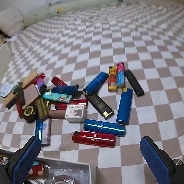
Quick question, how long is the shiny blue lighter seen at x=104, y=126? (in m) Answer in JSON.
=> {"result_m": 0.082}
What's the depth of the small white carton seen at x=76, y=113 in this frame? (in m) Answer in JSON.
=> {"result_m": 0.236}
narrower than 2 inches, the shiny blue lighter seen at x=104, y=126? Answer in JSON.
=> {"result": true}
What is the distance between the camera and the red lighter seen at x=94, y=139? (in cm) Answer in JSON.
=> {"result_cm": 20.8}
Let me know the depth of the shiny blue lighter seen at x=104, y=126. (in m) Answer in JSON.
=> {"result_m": 0.216}
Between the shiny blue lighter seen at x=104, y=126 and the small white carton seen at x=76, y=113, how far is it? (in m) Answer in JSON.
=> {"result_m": 0.063}
